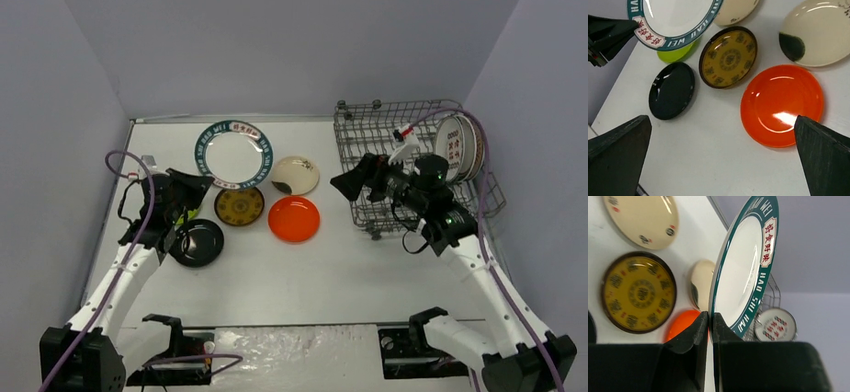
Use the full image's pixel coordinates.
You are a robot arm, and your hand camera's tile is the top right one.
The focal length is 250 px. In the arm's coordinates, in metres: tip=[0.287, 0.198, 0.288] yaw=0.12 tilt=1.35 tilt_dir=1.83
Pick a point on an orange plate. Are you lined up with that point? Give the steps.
Orange plate: at (782, 105)
Going straight down, the gripper lands at: (825, 168)
Gap right in the picture ≈ -0.053 m
Gap up in the picture ≈ 0.111 m
Picture right, in the arm's axes = (cos(yaw), sin(yaw)) = (cos(0.12), sin(0.12)) = (0.993, 0.120)
Picture up, in the arm's axes = (-sin(yaw), cos(yaw)) = (-0.120, 0.993)
Move = gap right * picture right + gap up * picture up = -0.053 * (0.993, 0.120) + 0.111 * (-0.120, 0.993) = (-0.066, 0.104) m
Target = tip + move = (0.287, 0.198) + (-0.066, 0.104) = (0.221, 0.302) m
Length of the move = sqrt((-0.066)^2 + 0.104^2) = 0.123 m
Lined up (within 0.02 m)? 0.123 >= 0.02, so no
